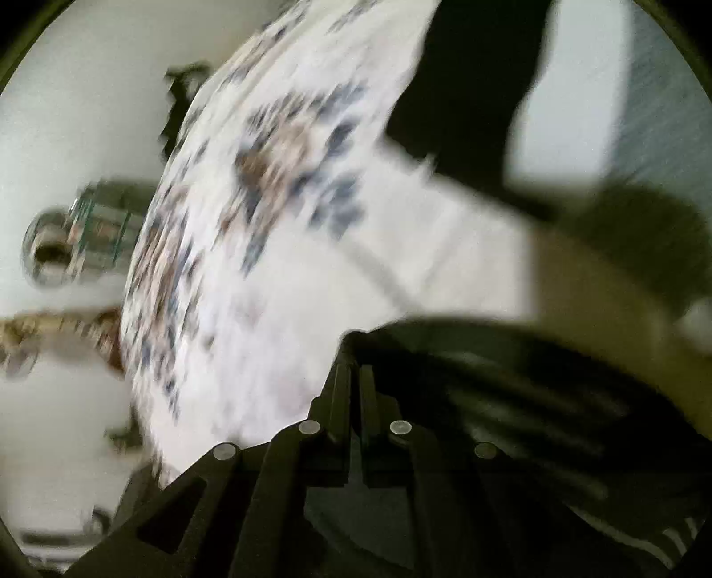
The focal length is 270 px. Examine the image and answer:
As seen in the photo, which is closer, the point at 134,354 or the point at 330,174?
the point at 330,174

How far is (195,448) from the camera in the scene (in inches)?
10.51

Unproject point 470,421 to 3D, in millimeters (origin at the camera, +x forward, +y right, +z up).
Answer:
(104, 51, -55)

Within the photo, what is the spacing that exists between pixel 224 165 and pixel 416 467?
14.16 inches

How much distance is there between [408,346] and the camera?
0.424 feet

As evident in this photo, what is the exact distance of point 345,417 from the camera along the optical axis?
81mm

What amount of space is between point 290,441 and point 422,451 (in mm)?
38

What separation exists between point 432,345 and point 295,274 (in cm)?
11.0

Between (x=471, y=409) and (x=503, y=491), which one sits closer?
(x=503, y=491)

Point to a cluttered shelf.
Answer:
(85, 240)

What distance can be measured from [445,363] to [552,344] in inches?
1.99

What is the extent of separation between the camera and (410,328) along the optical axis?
0.132m

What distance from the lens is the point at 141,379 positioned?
0.412m

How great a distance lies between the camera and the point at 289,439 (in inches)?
2.71

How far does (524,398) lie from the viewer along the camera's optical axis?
9.1cm

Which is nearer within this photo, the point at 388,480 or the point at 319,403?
the point at 388,480

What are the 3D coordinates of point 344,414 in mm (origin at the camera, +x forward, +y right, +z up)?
(82, -4, -37)

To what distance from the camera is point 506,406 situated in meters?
0.095
